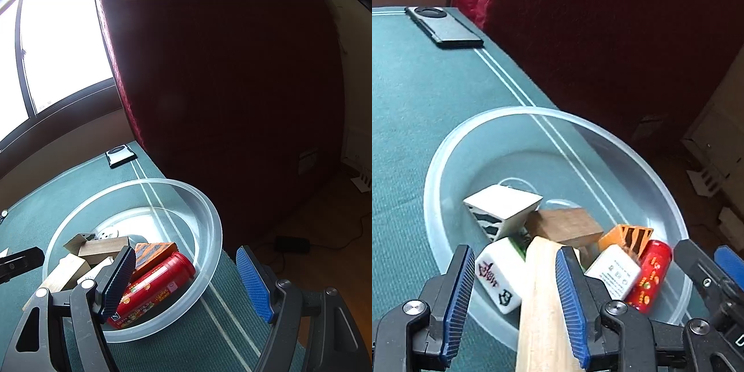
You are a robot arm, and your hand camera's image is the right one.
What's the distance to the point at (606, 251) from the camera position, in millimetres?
It's 183 millimetres away.
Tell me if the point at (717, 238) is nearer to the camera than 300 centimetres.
Yes
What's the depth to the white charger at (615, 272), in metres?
The camera is 0.175 metres from the white charger at (615, 272).
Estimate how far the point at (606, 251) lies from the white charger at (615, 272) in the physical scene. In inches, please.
Best guess: 0.6 inches.
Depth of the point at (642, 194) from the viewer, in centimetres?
The point at (642, 194) sits about 29.2 centimetres away.
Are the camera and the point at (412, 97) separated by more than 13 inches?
No
